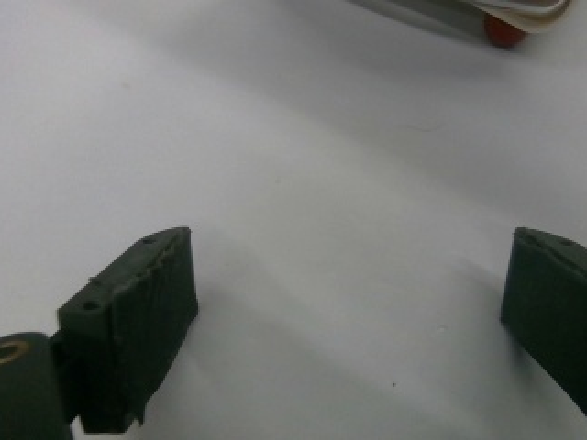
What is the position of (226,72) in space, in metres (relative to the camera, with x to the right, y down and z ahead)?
(-0.024, -0.054, 0.145)

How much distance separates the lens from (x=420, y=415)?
9.1 centimetres

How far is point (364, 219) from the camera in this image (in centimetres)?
11.5

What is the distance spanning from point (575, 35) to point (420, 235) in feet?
0.372

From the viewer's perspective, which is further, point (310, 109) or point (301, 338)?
point (310, 109)

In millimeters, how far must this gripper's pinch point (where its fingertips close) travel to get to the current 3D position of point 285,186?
27

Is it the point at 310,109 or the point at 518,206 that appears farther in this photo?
the point at 310,109

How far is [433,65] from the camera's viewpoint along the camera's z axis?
14.5cm

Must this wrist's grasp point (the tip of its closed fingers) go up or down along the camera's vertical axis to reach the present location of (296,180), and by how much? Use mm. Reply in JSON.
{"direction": "up", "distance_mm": 21}

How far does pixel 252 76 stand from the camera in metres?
0.144

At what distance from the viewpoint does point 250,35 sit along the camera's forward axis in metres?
0.155

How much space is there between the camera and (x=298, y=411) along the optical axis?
0.302ft

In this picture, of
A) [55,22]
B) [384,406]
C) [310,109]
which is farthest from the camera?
[55,22]

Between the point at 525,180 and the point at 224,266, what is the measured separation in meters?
0.095

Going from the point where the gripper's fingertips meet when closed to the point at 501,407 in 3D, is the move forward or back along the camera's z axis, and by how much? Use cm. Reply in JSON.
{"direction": "back", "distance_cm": 2.1}

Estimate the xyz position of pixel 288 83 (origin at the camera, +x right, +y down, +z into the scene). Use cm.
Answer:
(-0.1, -4.9, 14.2)

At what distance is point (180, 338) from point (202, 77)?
94mm

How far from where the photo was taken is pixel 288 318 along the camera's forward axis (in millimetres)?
102

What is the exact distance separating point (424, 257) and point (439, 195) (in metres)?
0.021

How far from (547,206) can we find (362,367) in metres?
0.074

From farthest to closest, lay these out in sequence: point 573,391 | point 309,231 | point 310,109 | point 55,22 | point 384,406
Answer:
point 55,22 > point 310,109 > point 309,231 > point 384,406 > point 573,391

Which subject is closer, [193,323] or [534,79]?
[193,323]

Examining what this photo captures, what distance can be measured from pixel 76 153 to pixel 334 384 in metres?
0.106

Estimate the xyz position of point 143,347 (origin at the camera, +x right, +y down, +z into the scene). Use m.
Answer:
(-0.026, 0.022, 0.069)

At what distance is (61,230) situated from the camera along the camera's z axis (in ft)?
0.384

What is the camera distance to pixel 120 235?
0.115 m

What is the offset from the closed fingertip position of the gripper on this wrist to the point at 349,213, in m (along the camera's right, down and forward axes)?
(0.003, -0.010, 0.004)
